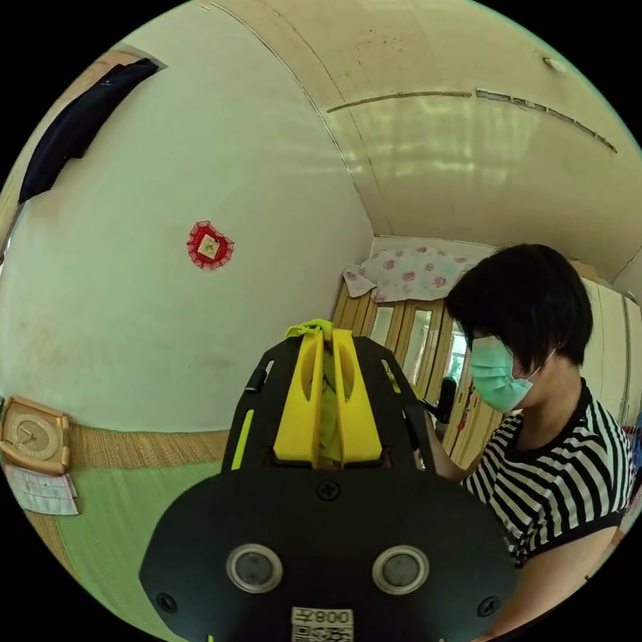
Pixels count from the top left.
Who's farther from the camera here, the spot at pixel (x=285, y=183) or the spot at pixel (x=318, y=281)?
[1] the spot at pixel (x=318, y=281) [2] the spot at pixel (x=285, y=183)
[1]
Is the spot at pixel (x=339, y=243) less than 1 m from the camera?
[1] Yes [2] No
[2]
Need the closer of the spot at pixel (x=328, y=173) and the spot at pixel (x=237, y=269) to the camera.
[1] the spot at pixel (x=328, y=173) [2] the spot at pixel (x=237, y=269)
[2]
